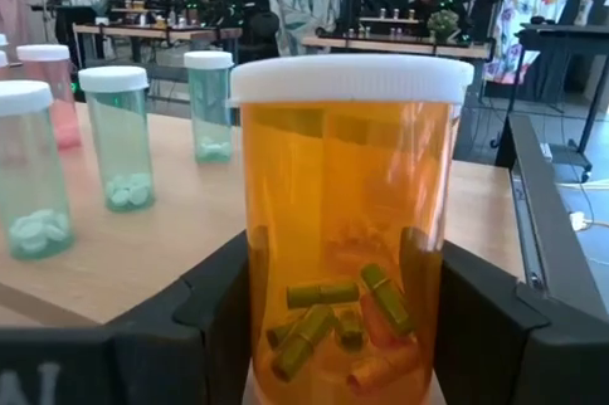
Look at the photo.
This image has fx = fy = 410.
Question: in the frame, does the orange pill bottle sit left or right of the green bottles?
Answer: right

Question: What vertical direction in the picture is the green bottles from the orange pill bottle, up or down?
Answer: up

Question: The green bottles is the target. Does the orange pill bottle need to go farther from the camera or closer to it to reach it? Answer with one word.
Answer: farther

